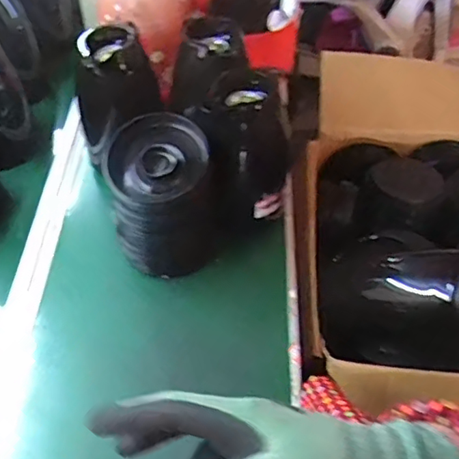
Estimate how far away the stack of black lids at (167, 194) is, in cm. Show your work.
Edge pixels: (146, 114), (179, 277)
True span ~ 21.2 cm
Apparent span = sqrt((179 - 146)**2 + (277 - 114)**2) = 166 px
Focal length ~ 540 px
Depth = focal length * true span / apparent span = 540 * 21.2 / 166 = 69.0 cm
